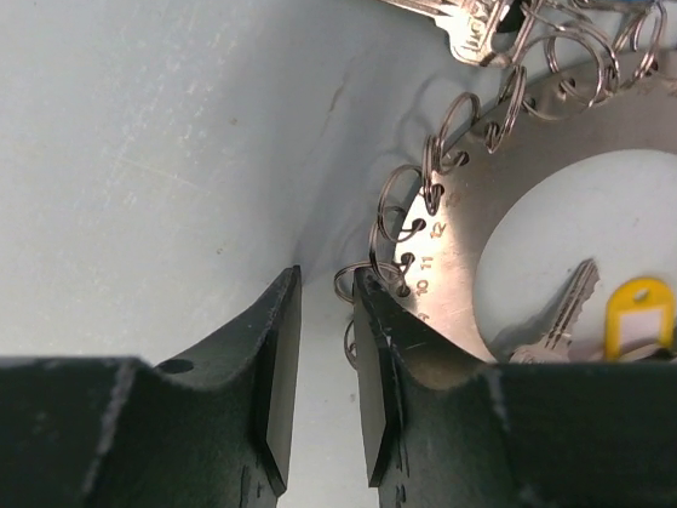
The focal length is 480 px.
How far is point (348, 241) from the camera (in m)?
0.148
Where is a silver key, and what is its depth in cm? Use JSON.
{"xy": [468, 6], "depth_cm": 11.9}
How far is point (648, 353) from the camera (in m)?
0.168
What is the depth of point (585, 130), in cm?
13.6
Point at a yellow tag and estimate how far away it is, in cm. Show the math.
Position in the image: (641, 309)
Edges: (606, 318), (673, 318)
Size in pixels = 673 - 606 = 67 px
True size ≈ 2.4 cm
Distance from the camera = focal length * true size / size in pixels = 480 * 2.4 / 67 = 17.2 cm
